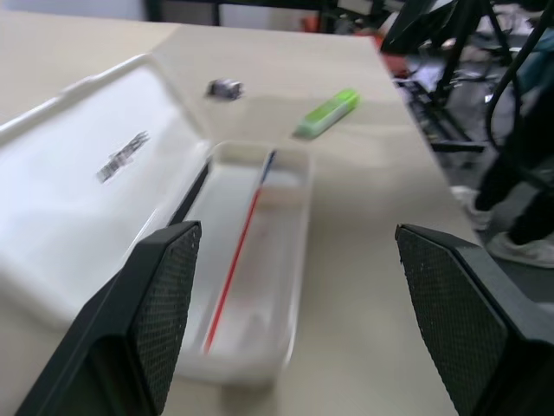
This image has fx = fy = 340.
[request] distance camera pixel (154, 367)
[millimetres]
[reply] ~65 mm
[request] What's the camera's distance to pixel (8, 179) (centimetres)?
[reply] ~14.3 cm
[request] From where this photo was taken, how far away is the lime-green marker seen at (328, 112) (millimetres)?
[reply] ~361 mm
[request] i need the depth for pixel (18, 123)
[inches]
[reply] ~5.9 in
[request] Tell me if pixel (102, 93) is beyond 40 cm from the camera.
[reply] no
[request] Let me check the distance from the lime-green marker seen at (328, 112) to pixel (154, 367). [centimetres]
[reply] ~33.3 cm
